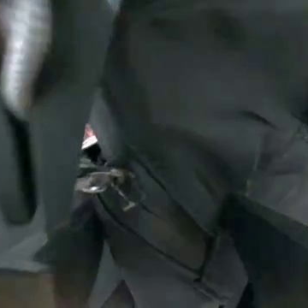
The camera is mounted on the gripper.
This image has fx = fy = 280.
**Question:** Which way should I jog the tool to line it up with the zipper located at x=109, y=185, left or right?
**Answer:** left

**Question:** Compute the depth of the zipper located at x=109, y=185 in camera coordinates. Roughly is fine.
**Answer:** 9cm

